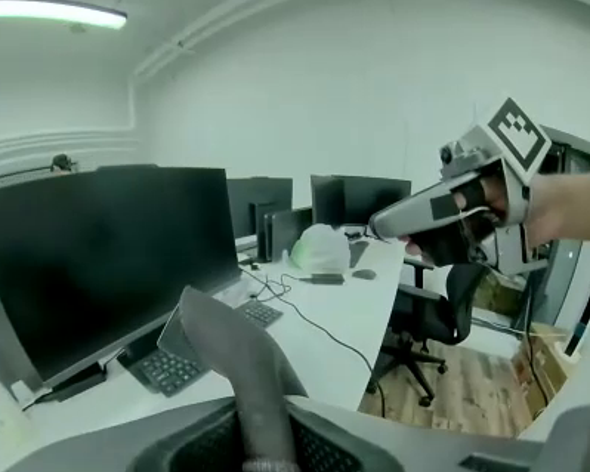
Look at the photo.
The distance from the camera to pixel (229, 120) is 7.9ft.
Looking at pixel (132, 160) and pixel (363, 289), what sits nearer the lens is pixel (363, 289).
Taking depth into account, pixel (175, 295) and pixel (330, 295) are 1.9ft apart.
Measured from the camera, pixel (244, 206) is 4.0ft away.
